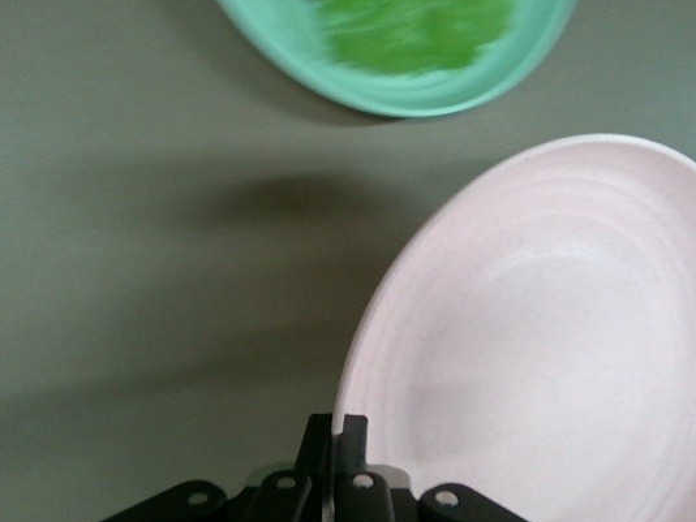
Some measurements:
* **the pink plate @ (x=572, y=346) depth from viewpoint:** 18.3 centimetres
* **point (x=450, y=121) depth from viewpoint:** 26.6 centimetres
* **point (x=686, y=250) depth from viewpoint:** 17.9 centimetres
